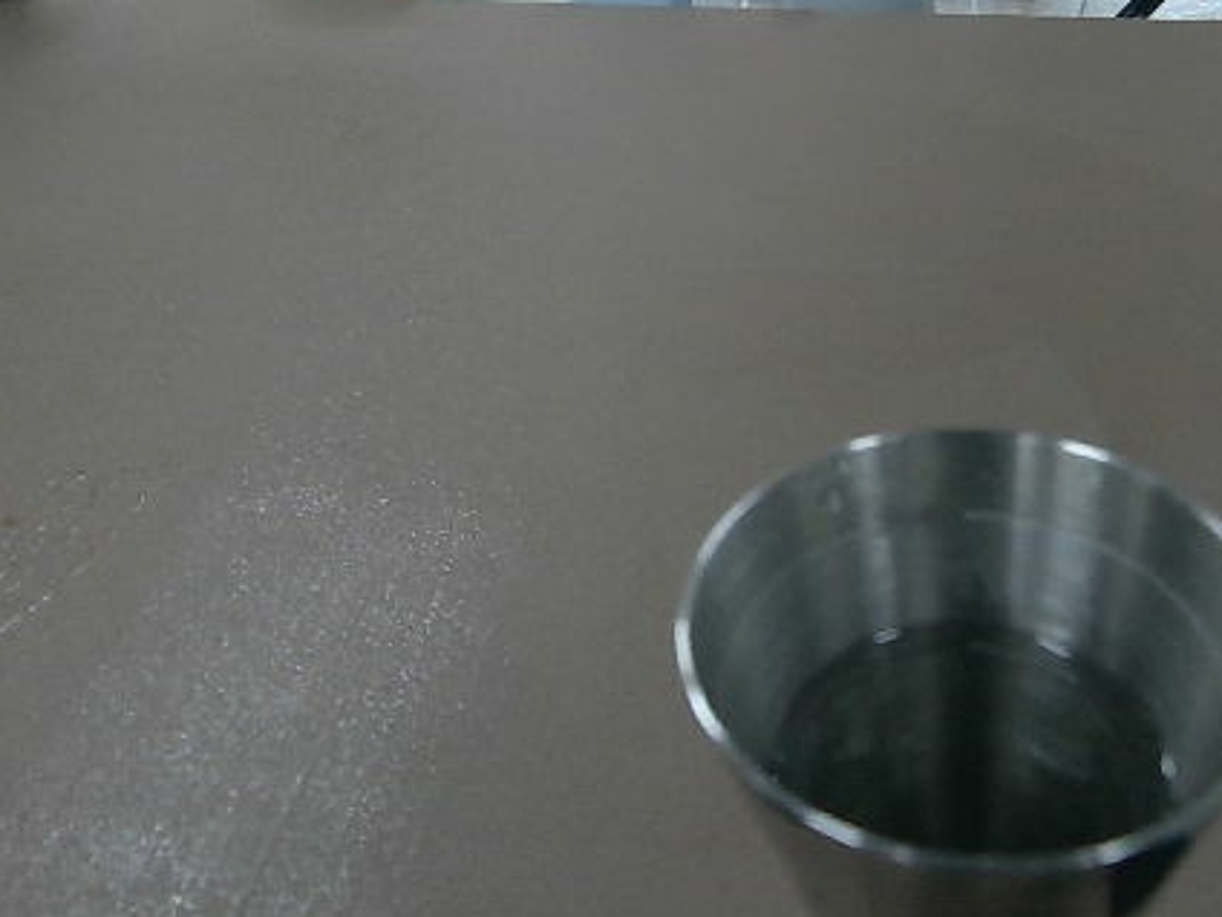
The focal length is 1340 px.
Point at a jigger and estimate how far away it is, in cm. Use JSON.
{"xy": [984, 664], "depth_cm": 12.9}
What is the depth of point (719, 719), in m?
0.107
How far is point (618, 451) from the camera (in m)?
0.313
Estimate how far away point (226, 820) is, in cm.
23.1
